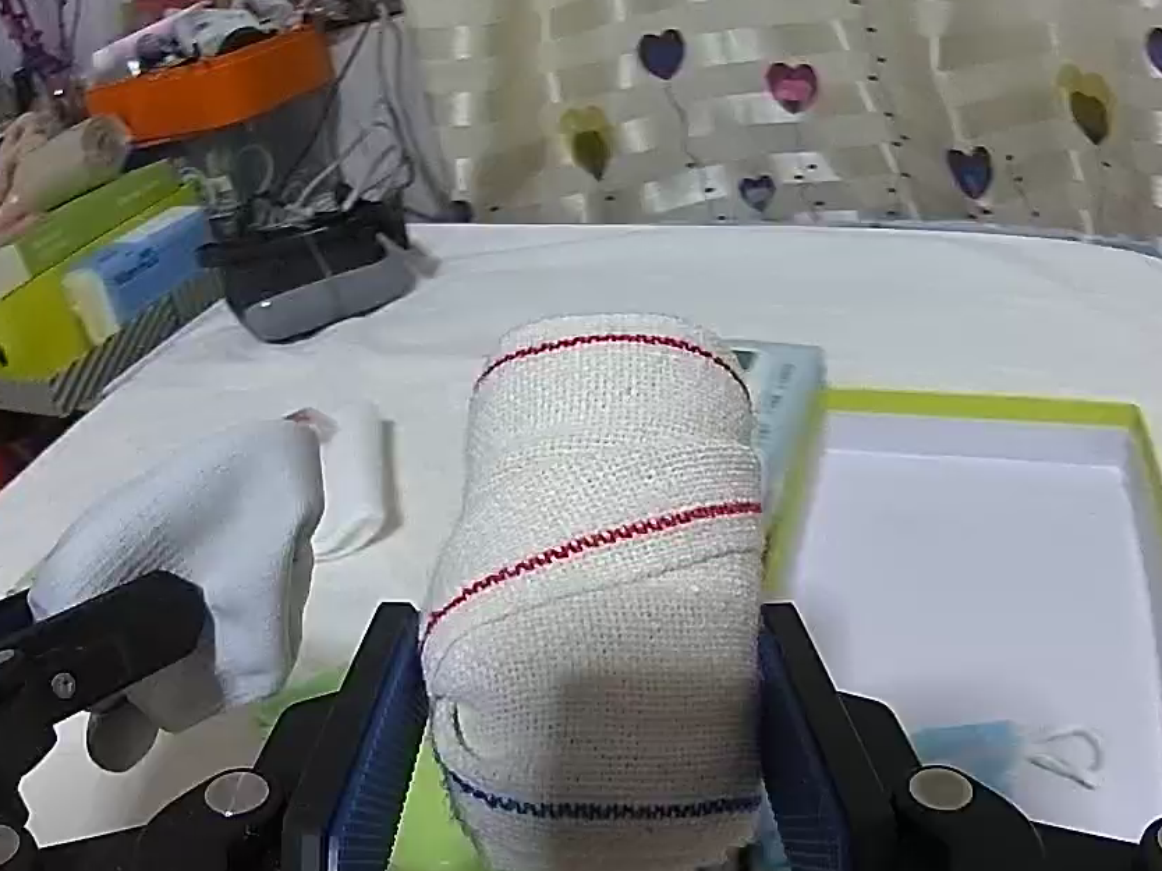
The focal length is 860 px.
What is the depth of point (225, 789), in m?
0.076
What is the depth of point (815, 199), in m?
0.789
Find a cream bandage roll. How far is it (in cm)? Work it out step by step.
Position in the image: (594, 598)
Opposite edges: (428, 600), (758, 604)
Apparent size = sqrt((758 - 428)^2 + (604 - 600)^2) = 330 px
True size ≈ 4.2 cm
Distance = focal length * true size / apparent size = 860 * 4.2 / 330 = 10.9 cm
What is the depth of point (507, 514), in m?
0.108
